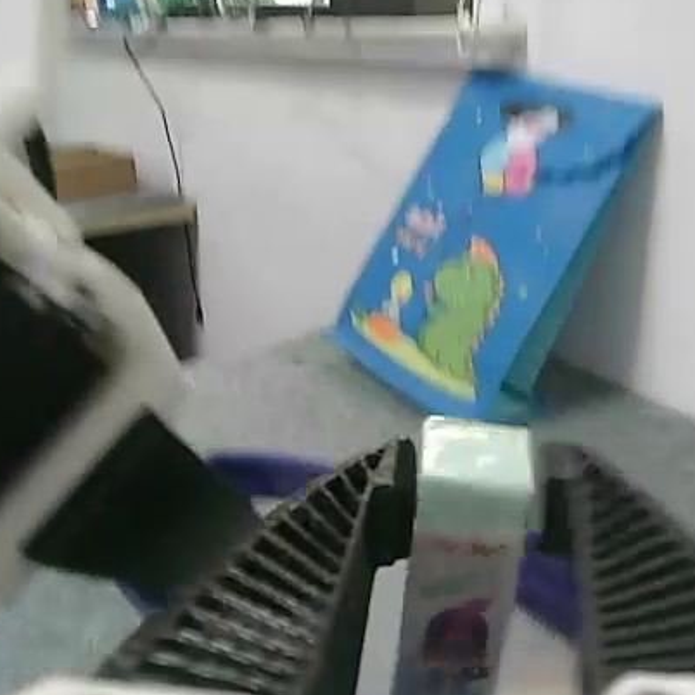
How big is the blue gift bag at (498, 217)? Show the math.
Real size ≈ 23.5 cm
Opposite edges: (416, 402), (557, 87)
Apparent size = √((557 − 416)² + (402 − 87)²) = 345 px
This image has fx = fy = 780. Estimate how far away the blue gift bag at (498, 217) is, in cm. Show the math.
Depth = focal length × real size / apparent size = 780 × 23.5 / 345 = 53.1 cm
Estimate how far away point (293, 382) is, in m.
0.59
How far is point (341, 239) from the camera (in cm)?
78.4
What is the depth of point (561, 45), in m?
0.53
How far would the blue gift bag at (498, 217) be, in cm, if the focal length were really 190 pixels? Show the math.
Depth = focal length × real size / apparent size = 190 × 23.5 / 345 = 12.9 cm
